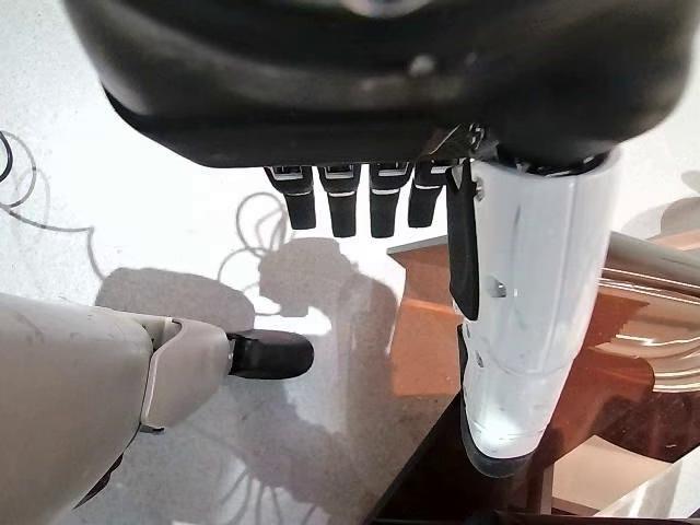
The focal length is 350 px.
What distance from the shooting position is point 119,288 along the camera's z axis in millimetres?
450

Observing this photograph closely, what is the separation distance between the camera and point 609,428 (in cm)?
51.6

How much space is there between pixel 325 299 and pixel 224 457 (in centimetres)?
23.3

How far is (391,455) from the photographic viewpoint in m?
0.485

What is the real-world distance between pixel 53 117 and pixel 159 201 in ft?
0.596

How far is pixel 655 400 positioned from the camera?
480 mm

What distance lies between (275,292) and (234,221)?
12.0 centimetres

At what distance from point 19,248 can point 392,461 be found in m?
0.555

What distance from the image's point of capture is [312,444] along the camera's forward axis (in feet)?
1.510

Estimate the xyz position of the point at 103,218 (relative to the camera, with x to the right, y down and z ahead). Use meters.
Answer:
(-0.340, -0.052, 0.466)

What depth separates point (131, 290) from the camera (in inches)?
17.83

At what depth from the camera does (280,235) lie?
52.0 cm

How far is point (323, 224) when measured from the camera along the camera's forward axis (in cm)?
54.0

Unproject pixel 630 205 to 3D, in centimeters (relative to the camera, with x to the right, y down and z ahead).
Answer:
(55.8, -10.7, 71.9)

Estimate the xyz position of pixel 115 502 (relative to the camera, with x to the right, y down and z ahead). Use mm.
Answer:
(-274, 276, 391)

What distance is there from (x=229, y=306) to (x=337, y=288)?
0.501 feet

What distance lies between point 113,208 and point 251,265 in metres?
0.195

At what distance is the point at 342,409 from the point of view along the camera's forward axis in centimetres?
48.2
